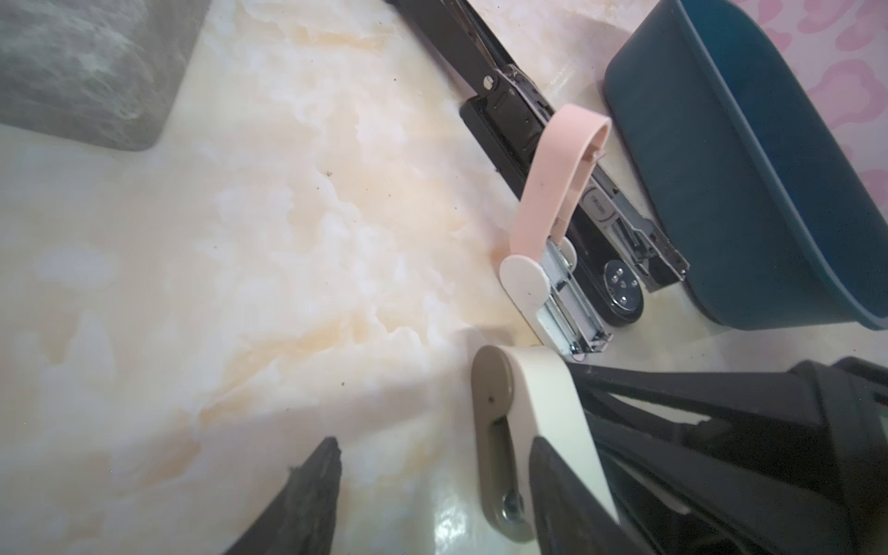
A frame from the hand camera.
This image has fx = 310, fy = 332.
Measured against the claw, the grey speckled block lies left.
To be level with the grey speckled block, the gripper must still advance 3.8 centimetres.
